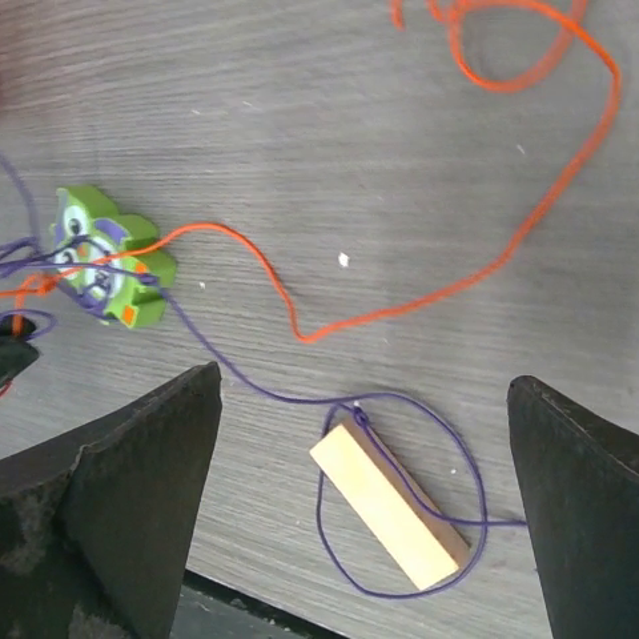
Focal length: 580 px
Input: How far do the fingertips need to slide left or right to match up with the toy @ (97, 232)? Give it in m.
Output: left: 0.130 metres
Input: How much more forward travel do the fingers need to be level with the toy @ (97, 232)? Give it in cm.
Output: 12.6 centimetres
